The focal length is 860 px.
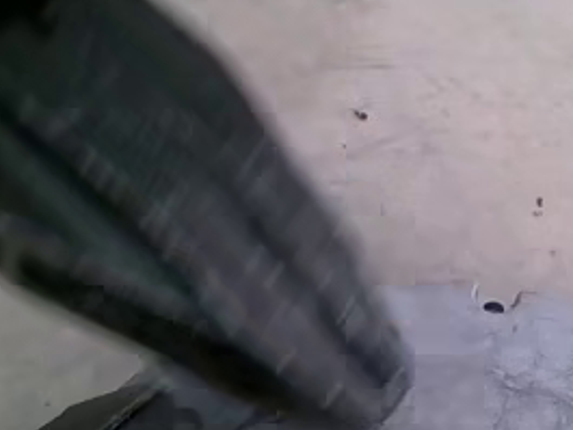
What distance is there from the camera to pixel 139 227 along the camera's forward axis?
78mm

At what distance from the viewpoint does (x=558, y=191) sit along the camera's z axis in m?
0.14

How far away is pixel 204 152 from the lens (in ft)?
0.27

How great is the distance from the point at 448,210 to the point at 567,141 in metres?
0.03

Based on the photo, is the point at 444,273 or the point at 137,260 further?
the point at 444,273

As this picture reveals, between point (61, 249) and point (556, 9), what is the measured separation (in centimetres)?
13.0

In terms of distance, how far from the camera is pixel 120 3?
0.303 ft

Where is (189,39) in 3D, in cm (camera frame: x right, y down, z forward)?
(-1.0, -1.8, 9.3)

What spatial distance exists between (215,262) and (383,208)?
67 millimetres

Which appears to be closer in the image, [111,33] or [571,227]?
[111,33]

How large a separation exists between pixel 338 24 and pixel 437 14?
0.066 feet

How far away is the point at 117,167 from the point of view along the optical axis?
79 millimetres

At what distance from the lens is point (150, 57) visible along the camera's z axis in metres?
0.09

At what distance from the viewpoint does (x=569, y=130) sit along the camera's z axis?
15.1cm

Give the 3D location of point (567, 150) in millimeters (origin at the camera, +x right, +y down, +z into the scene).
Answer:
(49, -11, 148)

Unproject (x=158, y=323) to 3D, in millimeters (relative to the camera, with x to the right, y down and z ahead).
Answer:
(-12, 10, 82)

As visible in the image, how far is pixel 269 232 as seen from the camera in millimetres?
83

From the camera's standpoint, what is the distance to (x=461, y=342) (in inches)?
4.12
